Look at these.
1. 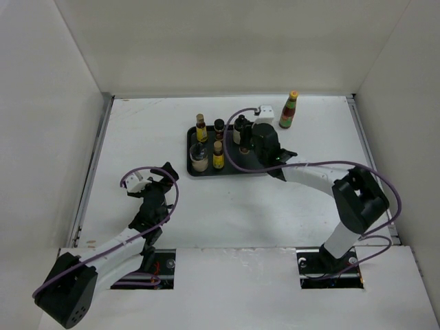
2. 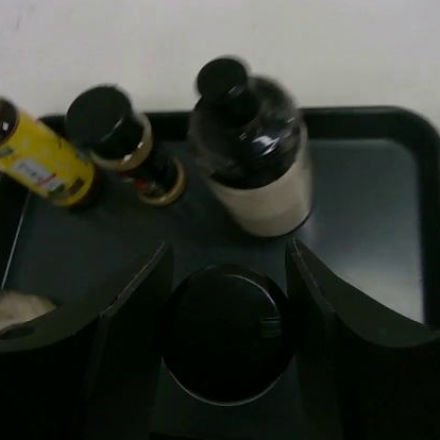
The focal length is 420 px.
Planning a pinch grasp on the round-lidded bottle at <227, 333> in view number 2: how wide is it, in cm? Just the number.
3.5

